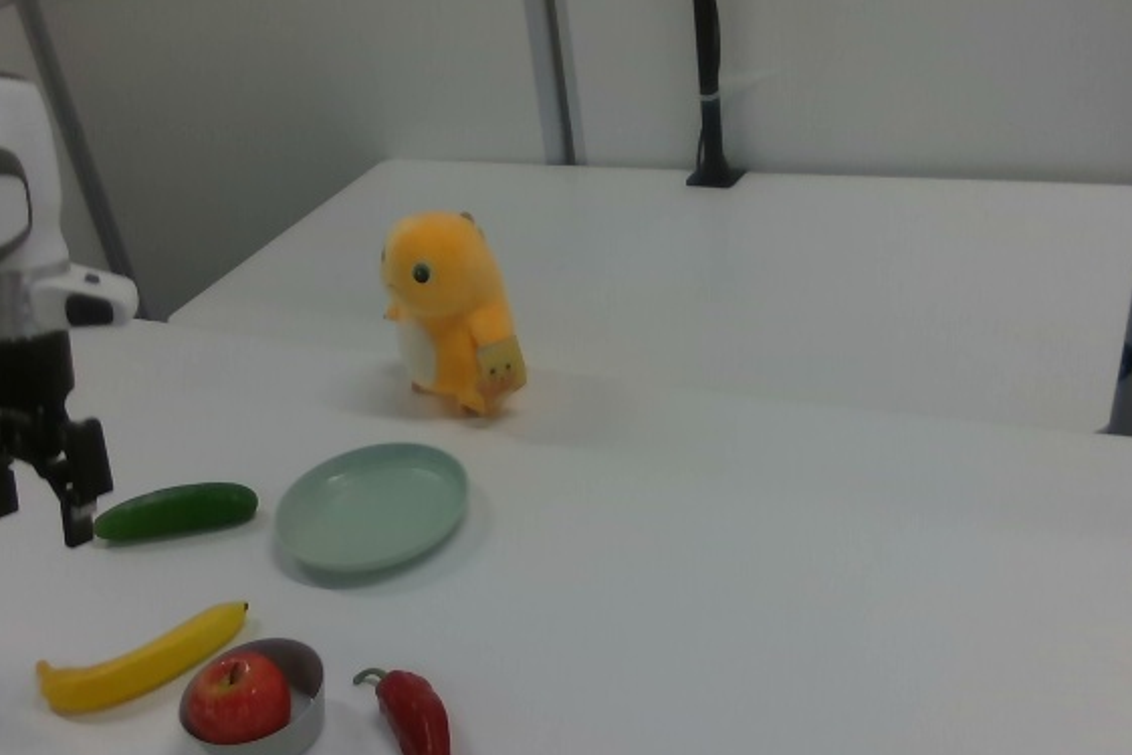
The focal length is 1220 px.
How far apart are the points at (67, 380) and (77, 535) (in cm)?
11.9
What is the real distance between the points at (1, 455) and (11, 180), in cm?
25.3
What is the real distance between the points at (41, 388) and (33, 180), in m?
0.153
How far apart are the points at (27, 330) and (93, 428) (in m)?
0.086
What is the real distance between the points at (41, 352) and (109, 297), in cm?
6.5
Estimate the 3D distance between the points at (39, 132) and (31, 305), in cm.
12.2
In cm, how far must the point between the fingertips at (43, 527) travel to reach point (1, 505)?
4.5
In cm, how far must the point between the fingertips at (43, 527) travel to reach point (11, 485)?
5.0
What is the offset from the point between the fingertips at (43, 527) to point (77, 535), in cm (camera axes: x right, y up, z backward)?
4.1, -0.3, 3.6
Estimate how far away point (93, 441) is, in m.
0.913
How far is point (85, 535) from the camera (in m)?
0.942
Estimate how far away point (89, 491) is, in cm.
91.6
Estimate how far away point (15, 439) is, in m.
0.924
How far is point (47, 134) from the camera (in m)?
0.865
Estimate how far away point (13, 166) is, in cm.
81.7
